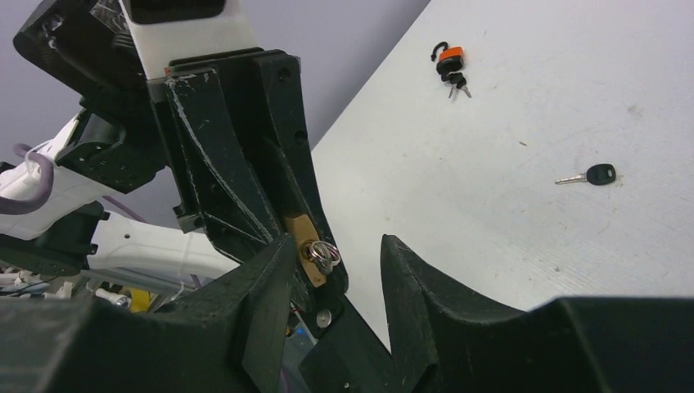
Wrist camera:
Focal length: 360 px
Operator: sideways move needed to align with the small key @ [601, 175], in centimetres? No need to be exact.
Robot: 31 centimetres right.
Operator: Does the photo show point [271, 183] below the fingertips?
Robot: No.
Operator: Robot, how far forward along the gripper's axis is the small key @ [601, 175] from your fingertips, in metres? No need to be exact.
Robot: 0.21 metres.
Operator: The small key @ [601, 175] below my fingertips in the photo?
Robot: No.
